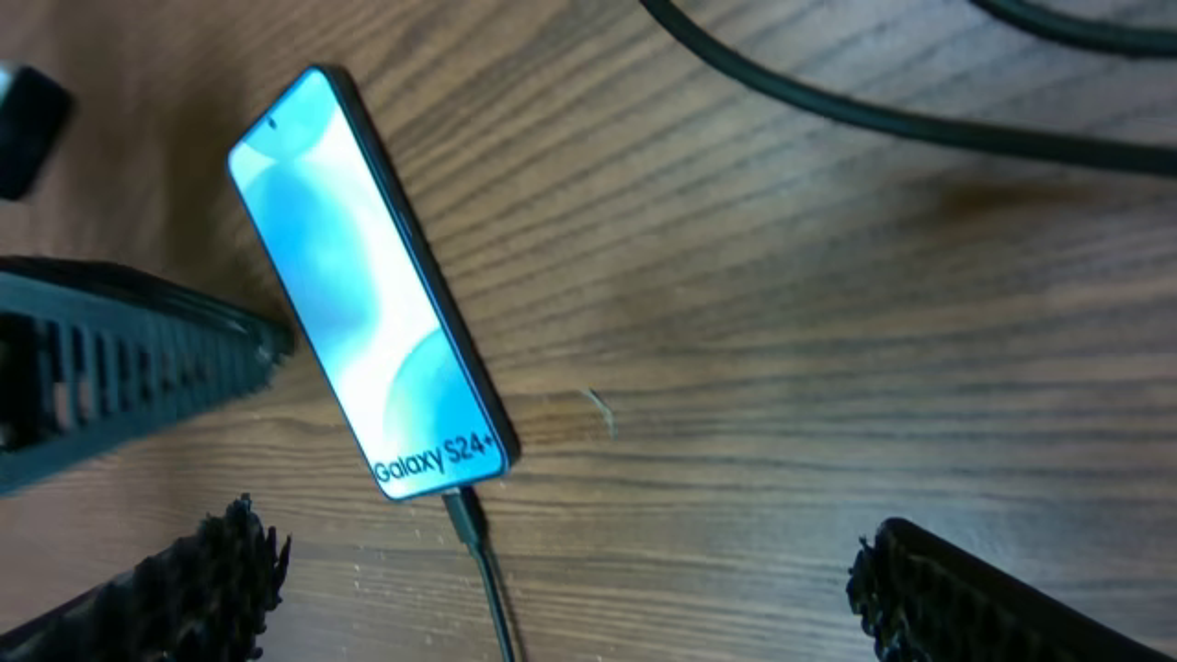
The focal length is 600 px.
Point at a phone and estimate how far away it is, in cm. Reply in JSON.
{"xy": [313, 175], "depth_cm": 21.8}
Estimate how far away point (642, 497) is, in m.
0.199
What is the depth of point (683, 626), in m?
0.205
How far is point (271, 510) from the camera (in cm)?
30.9
